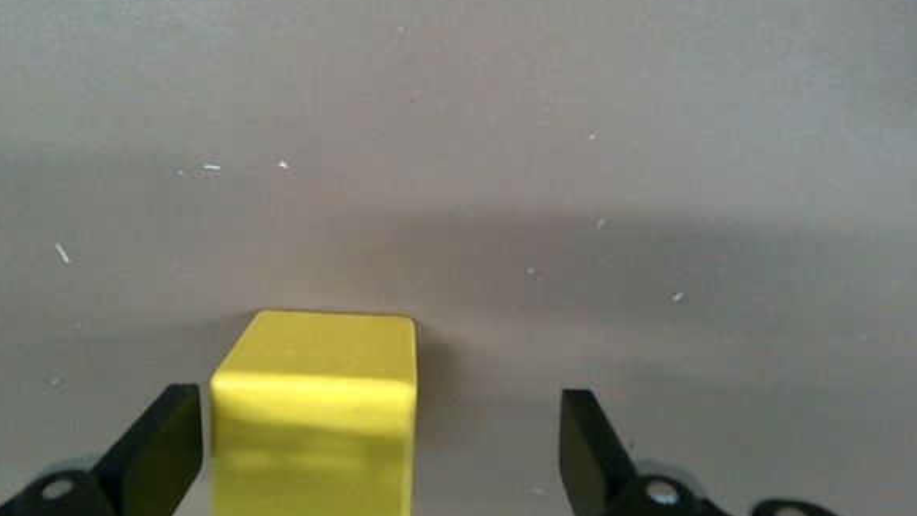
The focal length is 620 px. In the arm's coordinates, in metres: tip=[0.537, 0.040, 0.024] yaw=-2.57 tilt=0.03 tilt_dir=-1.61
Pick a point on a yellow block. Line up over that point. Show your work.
Yellow block: at (315, 388)
Spot straight below the gripper: (386, 404)
Offset right in the image ≈ -0.016 m
Offset up in the image ≈ 0.010 m
Image right, in the arm's axes = (cos(yaw), sin(yaw)) = (cos(-2.57), sin(-2.57)) = (-0.841, -0.541)
Image up, in the arm's axes = (-sin(yaw), cos(yaw)) = (0.541, -0.841)
Move = offset right · image right + offset up · image up = -0.016 · (-0.841, -0.541) + 0.010 · (0.541, -0.841) = (0.019, 0.000) m
Goal = tip + move = (0.537, 0.040) + (0.019, 0.000) = (0.556, 0.040) m
Distance to move = √(0.019² + 0.000²) = 0.019 m
Lined up before the move (within 0.02 m)? 0.019 < 0.02, so yes
